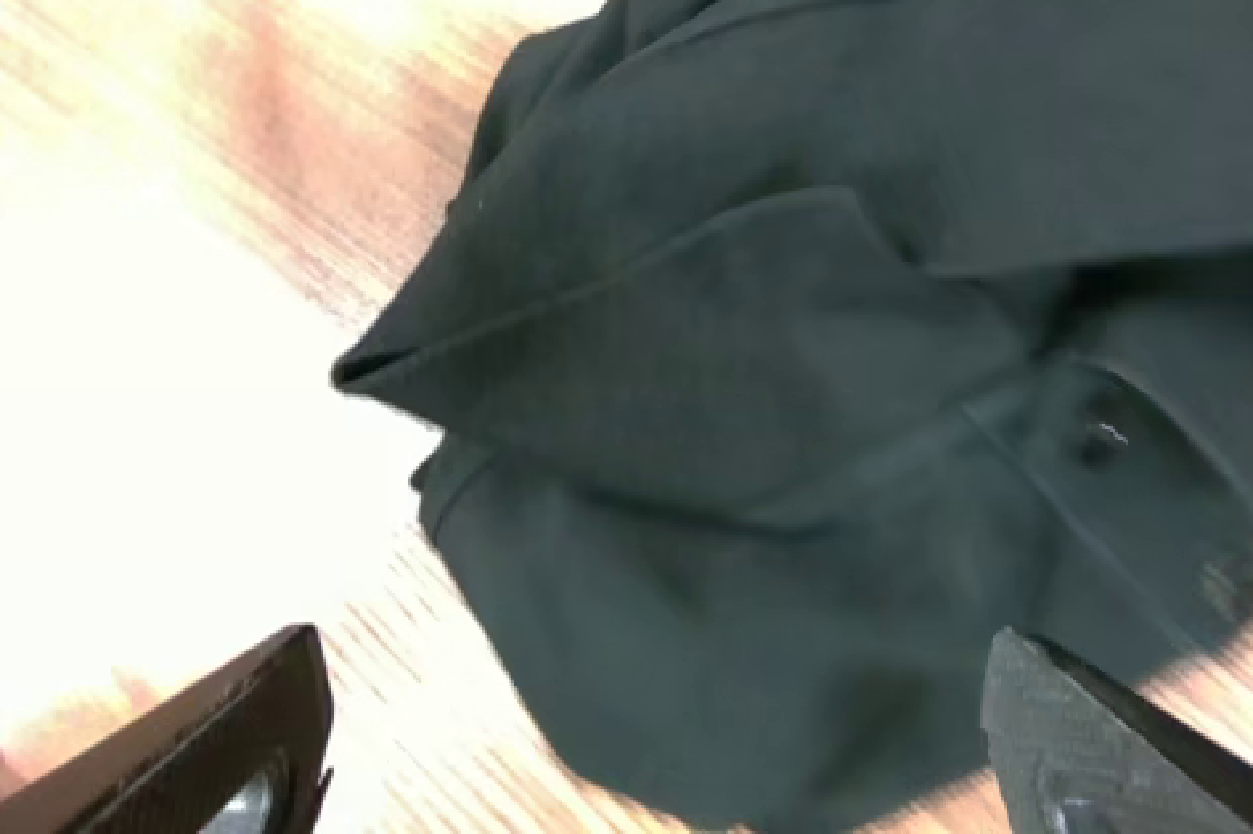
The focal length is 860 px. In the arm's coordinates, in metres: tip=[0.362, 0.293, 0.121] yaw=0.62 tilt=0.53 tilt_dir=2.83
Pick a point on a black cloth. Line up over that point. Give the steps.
Black cloth: pixel (957, 316)
Where the gripper would land: (846, 491)
Gap right in the image ≈ 0.026 m
Gap up in the image ≈ 0.044 m
Image right, in the arm's axes = (cos(yaw), sin(yaw)) = (cos(0.62), sin(0.62)) = (0.814, 0.581)
Image up, in the arm's axes = (-sin(yaw), cos(yaw)) = (-0.581, 0.814)
Move = gap right × image right + gap up × image up = 0.026 × (0.814, 0.581) + 0.044 × (-0.581, 0.814) = (-0.004, 0.051) m
Target = tip + move = (0.362, 0.293) + (-0.004, 0.051) = (0.358, 0.344) m
Distance to move = √((-0.004)² + 0.051²) = 0.051 m
Lined up already (within 0.02 m)? 0.051 ≥ 0.02, so no
